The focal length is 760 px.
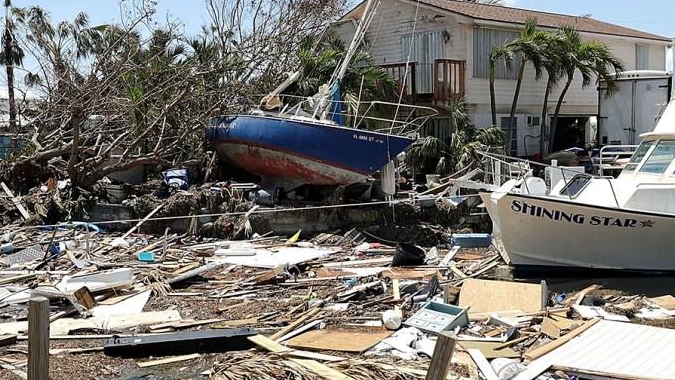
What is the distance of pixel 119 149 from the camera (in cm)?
1991

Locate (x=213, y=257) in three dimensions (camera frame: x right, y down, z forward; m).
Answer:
(-2.27, 1.24, 14.05)

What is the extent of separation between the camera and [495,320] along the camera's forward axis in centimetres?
896

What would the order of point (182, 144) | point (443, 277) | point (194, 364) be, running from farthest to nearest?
point (182, 144) > point (443, 277) > point (194, 364)

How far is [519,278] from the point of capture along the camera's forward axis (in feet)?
45.3

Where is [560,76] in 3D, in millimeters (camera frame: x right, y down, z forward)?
(7292, -3714, 24810)

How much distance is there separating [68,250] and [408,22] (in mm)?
16294

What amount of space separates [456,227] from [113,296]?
10.5 meters

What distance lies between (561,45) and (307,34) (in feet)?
27.9

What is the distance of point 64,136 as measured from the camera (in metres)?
21.3

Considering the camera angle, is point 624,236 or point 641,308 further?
point 624,236

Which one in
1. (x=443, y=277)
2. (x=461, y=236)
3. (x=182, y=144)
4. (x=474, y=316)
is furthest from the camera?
(x=182, y=144)

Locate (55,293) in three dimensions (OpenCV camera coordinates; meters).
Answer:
(-3.69, 1.35, 10.06)

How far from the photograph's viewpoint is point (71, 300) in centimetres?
982

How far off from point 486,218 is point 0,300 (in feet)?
41.0

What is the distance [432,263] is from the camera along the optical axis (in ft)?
44.8

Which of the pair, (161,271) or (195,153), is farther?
(195,153)

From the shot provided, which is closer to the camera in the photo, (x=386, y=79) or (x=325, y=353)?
(x=325, y=353)

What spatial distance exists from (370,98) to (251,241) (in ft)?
28.2

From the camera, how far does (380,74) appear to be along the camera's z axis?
23.3 m

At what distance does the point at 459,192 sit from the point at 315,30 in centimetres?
934

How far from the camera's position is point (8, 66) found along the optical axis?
119 ft

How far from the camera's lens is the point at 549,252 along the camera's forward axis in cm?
1365
